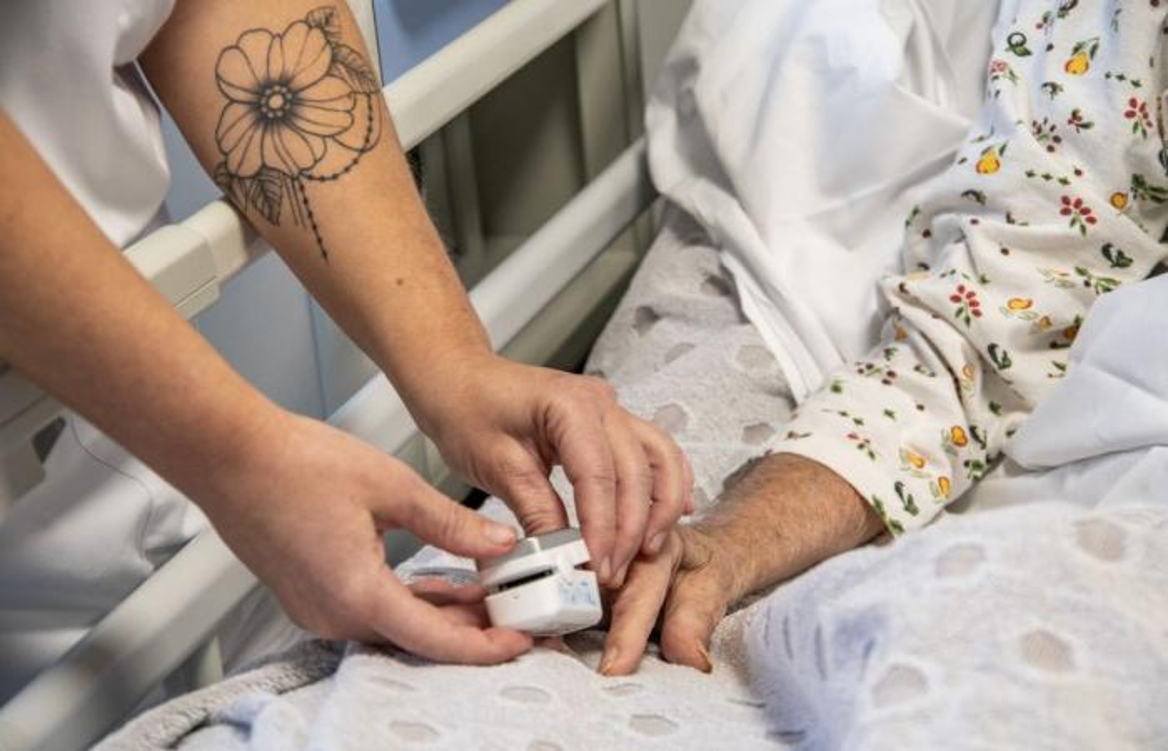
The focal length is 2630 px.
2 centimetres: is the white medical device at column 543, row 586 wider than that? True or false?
True
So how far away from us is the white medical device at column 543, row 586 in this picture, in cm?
101.6 centimetres
